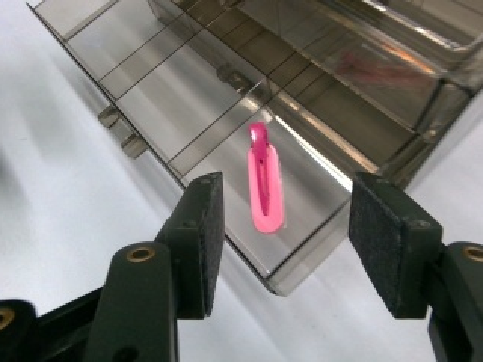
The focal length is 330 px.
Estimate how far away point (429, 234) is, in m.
0.069
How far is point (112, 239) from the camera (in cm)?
19.3
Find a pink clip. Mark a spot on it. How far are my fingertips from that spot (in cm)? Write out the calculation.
Where the fingertips would meet: at (288, 199), depth ≈ 11.2 cm
Pink clip: at (263, 166), depth ≈ 15.4 cm
Ahead = object depth - fingertip depth = 15.4 - 11.2 = 4.2 cm
Right of the fingertips ≈ -0.8 cm
Down from the fingertips ≈ -1.3 cm
Total distance = √(ahead² + right² + down²) = √(4.2² + (-0.8)² + (-1.3)²) = 4.5 cm
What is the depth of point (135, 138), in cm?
15.9
